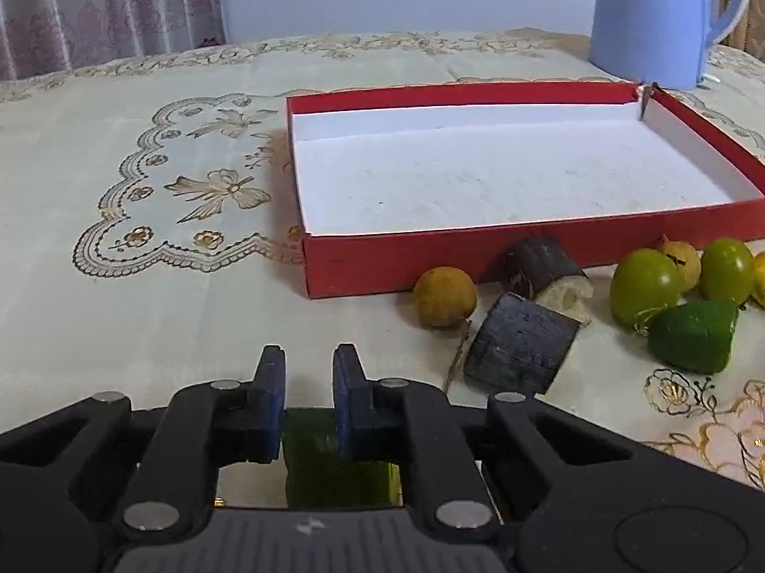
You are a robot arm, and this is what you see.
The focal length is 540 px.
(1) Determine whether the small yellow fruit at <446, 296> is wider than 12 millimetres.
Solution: Yes.
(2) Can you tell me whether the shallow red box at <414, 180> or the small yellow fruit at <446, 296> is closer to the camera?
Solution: The small yellow fruit.
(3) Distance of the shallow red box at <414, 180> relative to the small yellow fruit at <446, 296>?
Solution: 129 millimetres.
